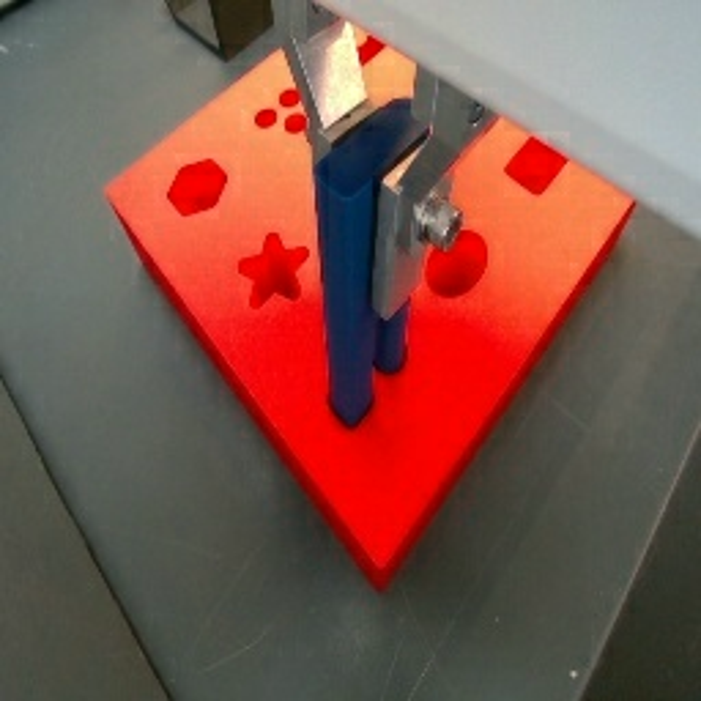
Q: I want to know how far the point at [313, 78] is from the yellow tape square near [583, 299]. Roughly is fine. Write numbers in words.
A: not visible
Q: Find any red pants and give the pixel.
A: not visible
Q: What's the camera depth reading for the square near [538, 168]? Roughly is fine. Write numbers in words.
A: twenty-five centimetres
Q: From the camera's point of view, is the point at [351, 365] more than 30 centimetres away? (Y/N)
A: N
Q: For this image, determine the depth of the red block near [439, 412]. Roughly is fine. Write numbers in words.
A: nineteen centimetres
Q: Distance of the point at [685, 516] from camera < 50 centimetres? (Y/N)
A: Y
